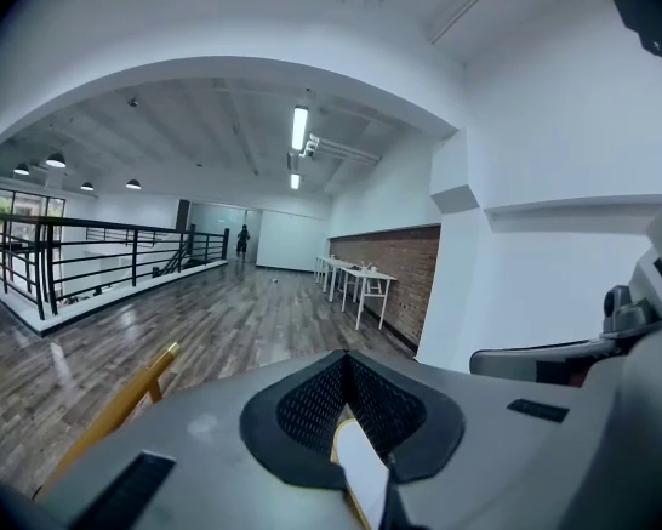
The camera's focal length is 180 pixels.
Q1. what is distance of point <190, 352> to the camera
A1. 4.3 ft

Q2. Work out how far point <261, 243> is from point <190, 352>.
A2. 15.0 ft

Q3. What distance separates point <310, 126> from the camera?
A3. 9.1 ft

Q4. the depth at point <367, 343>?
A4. 6.5 ft

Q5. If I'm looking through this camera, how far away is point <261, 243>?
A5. 18.1 ft

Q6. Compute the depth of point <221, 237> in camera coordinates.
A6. 16.3 ft

